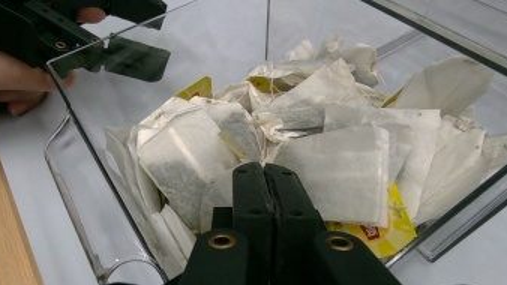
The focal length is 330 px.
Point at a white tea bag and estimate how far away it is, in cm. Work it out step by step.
Pixel: (338, 159)
Edge pixels: (330, 132), (330, 219)
Size in the image = 219 − 132 = 87 px
Physical size ≈ 3.6 cm
Depth = focal length × physical size / size in the image = 330 × 3.6 / 87 = 13.7 cm
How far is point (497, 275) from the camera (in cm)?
17.4
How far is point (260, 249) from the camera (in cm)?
8.3
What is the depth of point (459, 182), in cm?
12.8
